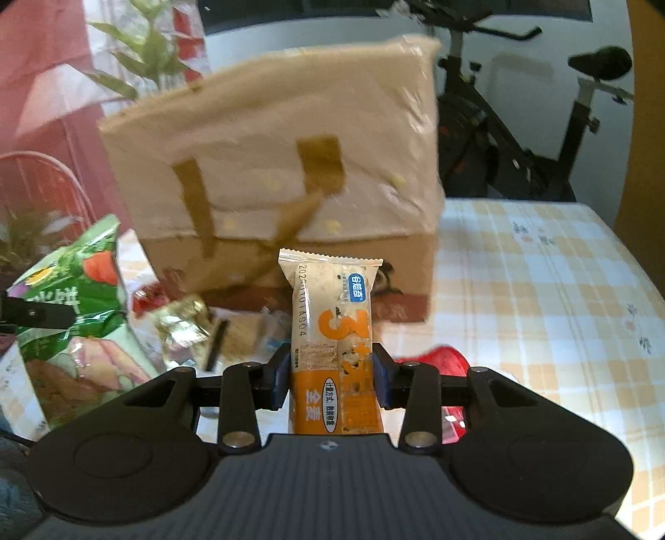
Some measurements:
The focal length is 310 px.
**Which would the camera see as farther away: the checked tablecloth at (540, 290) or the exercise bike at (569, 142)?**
The exercise bike

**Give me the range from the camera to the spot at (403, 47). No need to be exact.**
5 inches

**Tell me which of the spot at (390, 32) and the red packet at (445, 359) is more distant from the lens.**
The spot at (390, 32)

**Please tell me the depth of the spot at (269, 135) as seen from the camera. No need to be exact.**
7 inches

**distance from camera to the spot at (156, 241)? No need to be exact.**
11 inches

